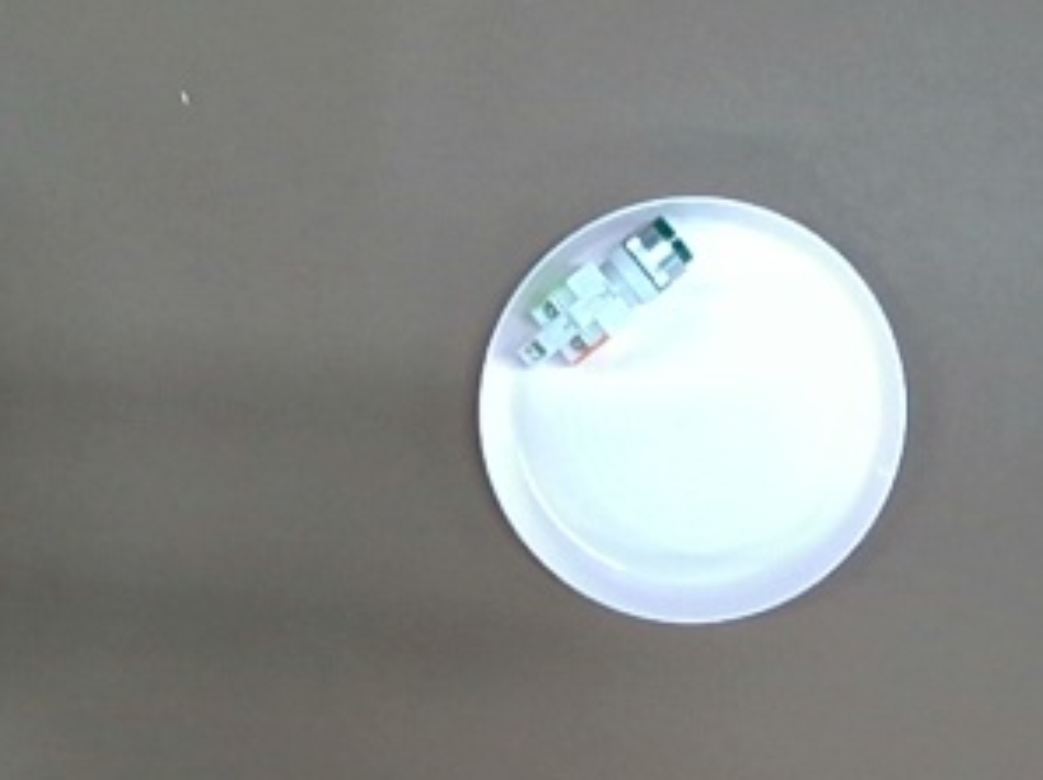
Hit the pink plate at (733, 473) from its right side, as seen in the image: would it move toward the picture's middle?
yes
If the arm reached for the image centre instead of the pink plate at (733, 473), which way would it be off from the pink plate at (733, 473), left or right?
left
